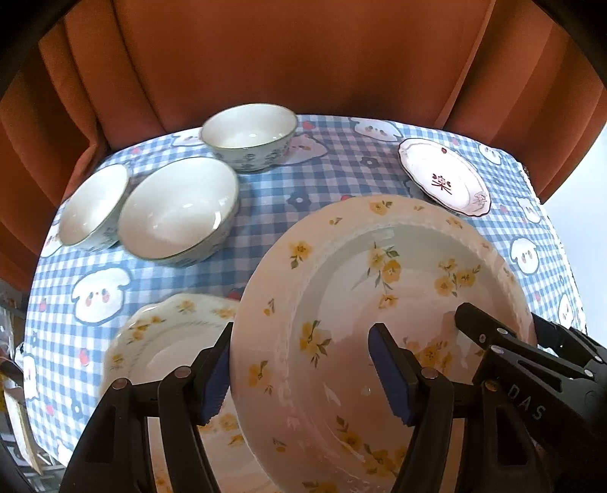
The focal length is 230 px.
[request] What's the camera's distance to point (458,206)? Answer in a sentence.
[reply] That's 29.3 cm.
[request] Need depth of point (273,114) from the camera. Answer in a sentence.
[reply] It's 27.3 cm away.
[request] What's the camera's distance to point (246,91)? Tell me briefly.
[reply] 30.9 cm.
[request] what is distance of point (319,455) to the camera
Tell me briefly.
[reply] Roughly 7.1 cm from the viewpoint.
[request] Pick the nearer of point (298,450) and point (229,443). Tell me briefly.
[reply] Point (298,450), I think.
